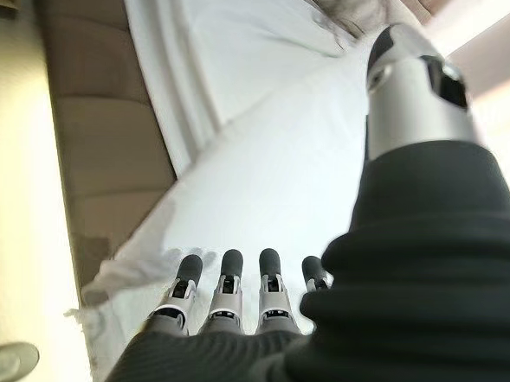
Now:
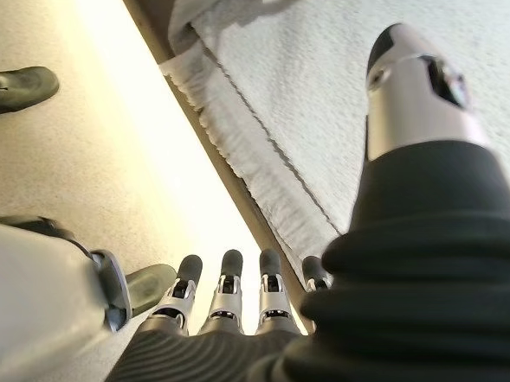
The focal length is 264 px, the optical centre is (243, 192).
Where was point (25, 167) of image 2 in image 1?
out of view
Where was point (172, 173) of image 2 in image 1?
[54, 372]
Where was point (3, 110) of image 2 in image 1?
out of view
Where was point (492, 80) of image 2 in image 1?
out of view
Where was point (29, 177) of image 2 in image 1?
out of view
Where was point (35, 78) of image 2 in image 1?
out of view
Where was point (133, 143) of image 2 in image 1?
[21, 331]
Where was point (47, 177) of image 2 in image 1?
out of view
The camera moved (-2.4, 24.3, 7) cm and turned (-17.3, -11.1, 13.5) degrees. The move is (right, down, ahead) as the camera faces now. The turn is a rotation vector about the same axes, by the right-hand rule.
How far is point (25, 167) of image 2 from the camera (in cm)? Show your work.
Match in image 1: out of view, so can't triangulate
Depth by eye ≈ 42.9 cm
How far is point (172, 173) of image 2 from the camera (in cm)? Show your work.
Match in image 1: (54, 372)
Lens distortion: small
Corrected for the turn = (54, 372) rotated by (17.3, 11.1, -13.5) degrees = (170, 287)
Disparity in y = 287 - 173 = 114 px
Pixels from centre = 287 - 192 = 95 px
Depth = (focal length · move down - pixels from centre · move ahead) / disparity = (264 · 24.3 - 95 · 7) / 114 = (6415.2 - 665) / 114 = 5750.2 / 114 = 50.4 cm
